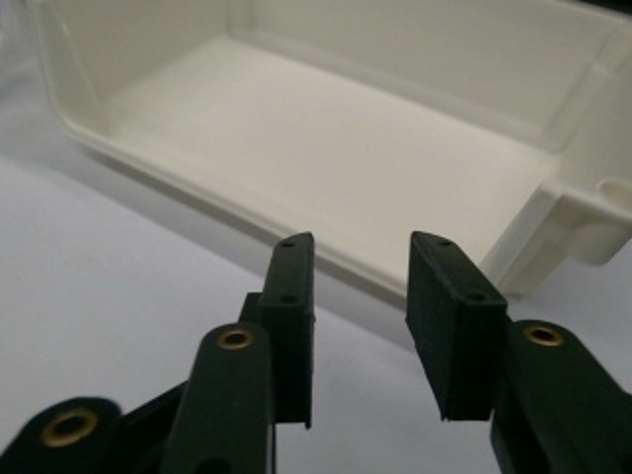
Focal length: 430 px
[INFO] point <589, 451> depth (from camera): 4.9 centimeters
[INFO] point <467, 236> depth (from camera): 23.5 centimeters
[INFO] point <627, 334> depth (from camera): 20.5 centimeters
[INFO] point <615, 119> depth (from camera): 20.9 centimeters
[INFO] point <565, 162> depth (from camera): 26.6 centimeters
[INFO] point <328, 386> depth (from camera): 17.3 centimeters
[INFO] point <473, 192> distance to camera: 26.0 centimeters
